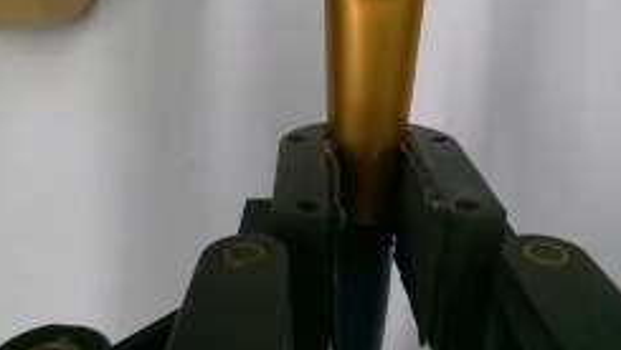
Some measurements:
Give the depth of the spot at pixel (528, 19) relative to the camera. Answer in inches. The depth of the spot at pixel (528, 19) is 5.9 inches.
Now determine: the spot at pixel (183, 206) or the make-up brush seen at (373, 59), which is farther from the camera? Between the spot at pixel (183, 206) and the make-up brush seen at (373, 59), the object deeper in the scene is the spot at pixel (183, 206).
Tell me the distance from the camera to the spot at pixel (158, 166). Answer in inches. The distance between the lens and the spot at pixel (158, 166) is 6.8 inches.
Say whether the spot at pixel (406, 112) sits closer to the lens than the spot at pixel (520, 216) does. Yes.
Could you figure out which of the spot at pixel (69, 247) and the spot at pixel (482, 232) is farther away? Depth comparison of the spot at pixel (69, 247) and the spot at pixel (482, 232): the farther is the spot at pixel (69, 247).
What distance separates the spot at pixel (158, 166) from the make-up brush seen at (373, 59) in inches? Measured in 3D, the distance from the spot at pixel (158, 166) to the make-up brush seen at (373, 59) is 4.2 inches.
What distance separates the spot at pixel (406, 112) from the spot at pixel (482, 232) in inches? The spot at pixel (482, 232) lies at a distance from the spot at pixel (406, 112) of about 1.0 inches.
